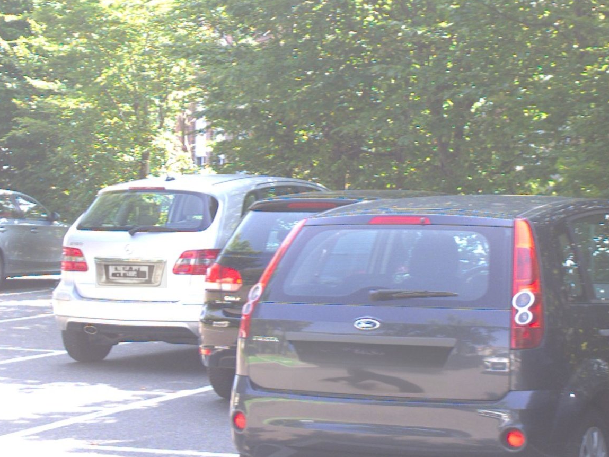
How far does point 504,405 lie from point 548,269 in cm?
68

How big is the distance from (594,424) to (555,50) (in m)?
7.42

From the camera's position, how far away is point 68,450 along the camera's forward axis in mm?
10634

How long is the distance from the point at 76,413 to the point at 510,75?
516 cm

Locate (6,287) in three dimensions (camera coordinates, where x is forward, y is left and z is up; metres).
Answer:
(24.85, 4.10, -0.81)

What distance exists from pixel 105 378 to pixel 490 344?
729cm

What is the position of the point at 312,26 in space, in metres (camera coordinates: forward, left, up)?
(18.66, -0.08, 2.06)

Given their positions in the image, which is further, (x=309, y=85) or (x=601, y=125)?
(x=309, y=85)

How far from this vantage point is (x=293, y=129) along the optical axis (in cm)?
2083

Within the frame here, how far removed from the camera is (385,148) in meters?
19.9

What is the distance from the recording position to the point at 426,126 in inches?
664

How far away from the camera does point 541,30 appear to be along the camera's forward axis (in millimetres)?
14403

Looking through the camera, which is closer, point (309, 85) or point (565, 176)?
point (565, 176)

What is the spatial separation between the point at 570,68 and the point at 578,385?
7.77 meters

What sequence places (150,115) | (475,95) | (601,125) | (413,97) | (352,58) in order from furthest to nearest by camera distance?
(150,115), (352,58), (413,97), (475,95), (601,125)

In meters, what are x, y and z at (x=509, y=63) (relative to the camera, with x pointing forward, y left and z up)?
(15.68, -1.76, 1.40)

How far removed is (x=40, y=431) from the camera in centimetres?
1140

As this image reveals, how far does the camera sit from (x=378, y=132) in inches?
677

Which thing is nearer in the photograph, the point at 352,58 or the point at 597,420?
the point at 597,420

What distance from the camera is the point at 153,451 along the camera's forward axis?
1062cm

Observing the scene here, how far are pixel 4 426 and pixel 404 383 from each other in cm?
458

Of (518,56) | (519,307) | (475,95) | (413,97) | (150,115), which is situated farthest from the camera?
(150,115)

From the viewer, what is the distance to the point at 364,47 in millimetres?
21568
